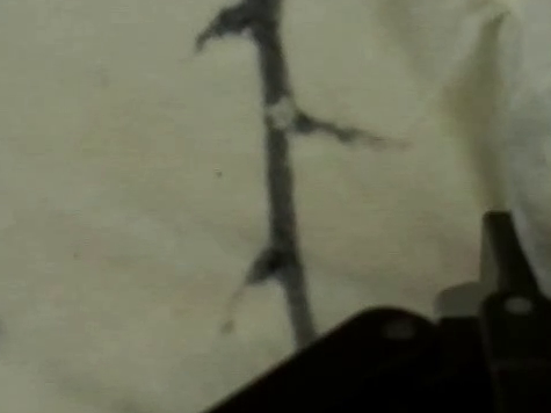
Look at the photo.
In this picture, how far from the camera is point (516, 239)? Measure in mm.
The camera is 150 mm from point (516, 239).
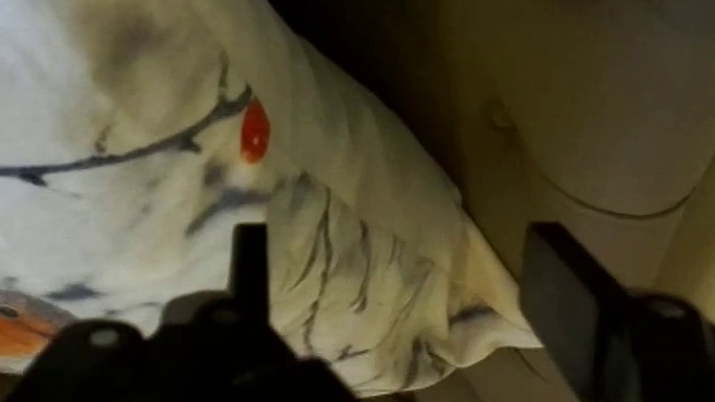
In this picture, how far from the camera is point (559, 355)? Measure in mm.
The camera is 157 mm from point (559, 355).
